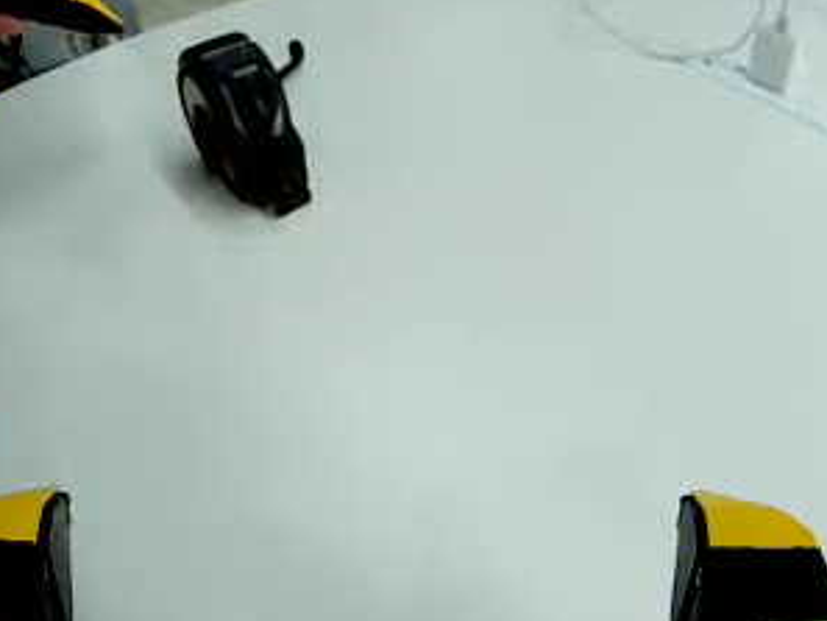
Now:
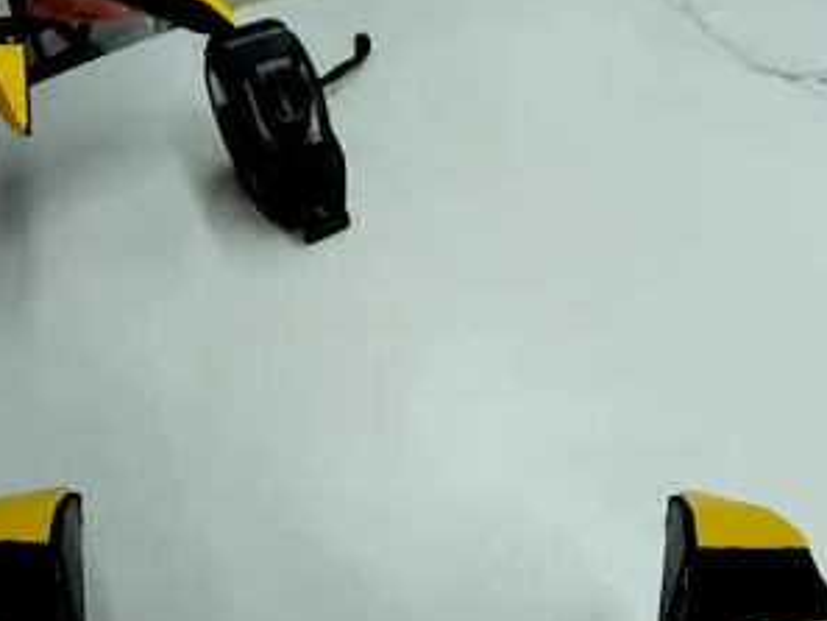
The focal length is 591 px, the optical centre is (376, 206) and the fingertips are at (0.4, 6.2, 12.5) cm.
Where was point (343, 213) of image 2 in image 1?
[306, 190]
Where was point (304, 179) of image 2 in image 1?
[271, 165]
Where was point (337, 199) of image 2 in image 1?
[300, 179]
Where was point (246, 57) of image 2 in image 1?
[219, 65]
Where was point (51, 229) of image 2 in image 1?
[37, 223]
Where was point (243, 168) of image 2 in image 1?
[215, 158]
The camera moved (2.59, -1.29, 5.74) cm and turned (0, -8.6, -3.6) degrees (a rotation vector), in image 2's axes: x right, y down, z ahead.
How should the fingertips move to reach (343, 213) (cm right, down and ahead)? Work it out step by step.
In image 1: (306, 190)
Lens distortion: small
Without the rotation = (306, 190) rotated by (0, 8.6, 3.6) degrees = (396, 189)
Disparity in x = 396 − 343 = 53 px
Pixels from centre = 396 − 376 = 20 px
Depth = (focal length × move right − pixels from centre × move ahead) / disparity = (591 × 2.59 − 20 × 5.74) / 53 = (1530.69 − 114.8) / 53 = 1415.89 / 53 = 26.7 cm
Right of the camera = (x − centre x) × depth / focal length = (343 − 376) × 26.7 / 591 = -1.5 cm
Down from the camera = (y − centre y) × depth / focal length = (213 − 206) × 26.7 / 591 = 0.3 cm
Offset = (right, down, depth) − fingertips = (-1.5, 0.3, 26.7) − (0.4, 6.2, 12.5) = (-1.9, -5.9, 14.2) cm
Is that point where the fingertips would close? no
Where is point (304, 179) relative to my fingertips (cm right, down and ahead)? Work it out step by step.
In image 1: (271, 165)
Lens distortion: small
Without the rotation = (271, 165) rotated by (0, 8.6, 3.6) degrees = (363, 162)
Disparity in x = 363 − 304 = 59 px
Pixels from centre = 363 − 376 = -13 px
Depth = (focal length × move right − pixels from centre × move ahead) / disparity = (591 × 2.59 − (-13) × 5.74) / 59 = (1530.69 − (-74.62)) / 59 = 1605.31 / 59 = 27.2 cm
Right of the camera = (x − centre x) × depth / focal length = (304 − 376) × 27.2 / 591 = -3.3 cm
Down from the camera = (y − centre y) × depth / focal length = (179 − 206) × 27.2 / 591 = -1.2 cm
Offset = (right, down, depth) − fingertips = (-3.3, -1.2, 27.2) − (0.4, 6.2, 12.5) = (-3.7, -7.4, 14.7) cm
Is that point where the fingertips would close? no
